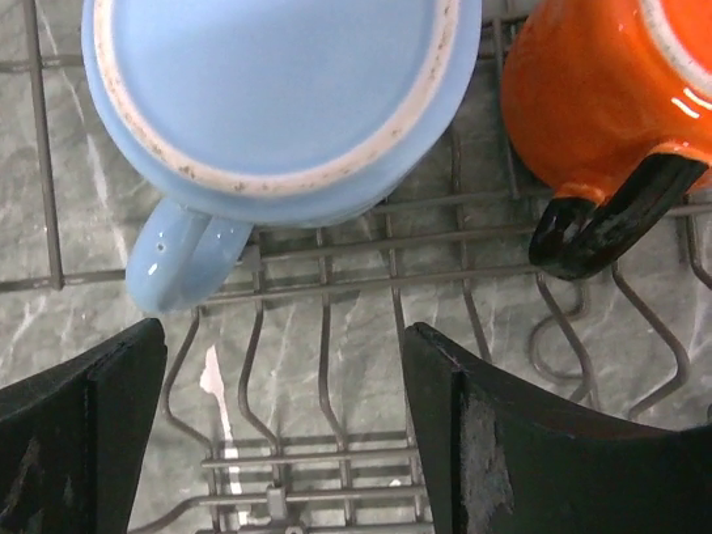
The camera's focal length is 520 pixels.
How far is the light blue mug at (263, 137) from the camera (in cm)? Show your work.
Real size ≈ 8.3 cm
Edges: (111, 137), (439, 137)
Size in the image = 439 - 111 = 328 px
Depth = focal length × real size / size in the image = 520 × 8.3 / 328 = 13.2 cm
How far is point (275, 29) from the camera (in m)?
0.13
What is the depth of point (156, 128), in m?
0.13
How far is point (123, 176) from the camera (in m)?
0.23
